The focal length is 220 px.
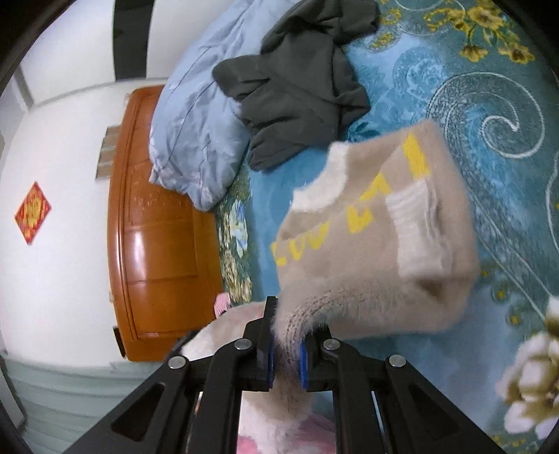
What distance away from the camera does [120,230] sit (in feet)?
2.870

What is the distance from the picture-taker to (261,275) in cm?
62.3

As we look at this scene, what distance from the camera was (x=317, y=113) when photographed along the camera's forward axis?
0.884ft

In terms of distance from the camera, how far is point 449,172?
121mm

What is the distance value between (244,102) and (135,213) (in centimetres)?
85.9

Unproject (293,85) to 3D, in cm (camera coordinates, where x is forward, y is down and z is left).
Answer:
(28.2, -26.1, -1.7)

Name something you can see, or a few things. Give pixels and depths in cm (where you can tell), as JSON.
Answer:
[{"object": "blue bedspread", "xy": [489, 105]}, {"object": "light blue duvet", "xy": [199, 122], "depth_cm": 62.9}, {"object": "red diamond decoration", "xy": [32, 212]}, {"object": "sweater", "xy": [377, 244], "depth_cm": 17.5}]

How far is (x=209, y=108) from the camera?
58.4cm

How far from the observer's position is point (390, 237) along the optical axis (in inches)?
6.44

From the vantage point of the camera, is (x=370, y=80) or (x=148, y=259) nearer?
(x=370, y=80)

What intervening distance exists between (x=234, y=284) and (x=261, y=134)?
0.635m

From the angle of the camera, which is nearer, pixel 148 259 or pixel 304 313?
pixel 304 313

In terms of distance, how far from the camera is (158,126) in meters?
0.711

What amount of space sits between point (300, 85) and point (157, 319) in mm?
1093

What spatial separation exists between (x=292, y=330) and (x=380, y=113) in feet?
0.878

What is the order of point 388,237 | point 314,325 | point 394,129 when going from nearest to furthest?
point 314,325 → point 388,237 → point 394,129

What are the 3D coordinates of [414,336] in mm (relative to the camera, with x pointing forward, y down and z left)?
(198, 108, -153)

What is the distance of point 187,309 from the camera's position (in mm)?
954
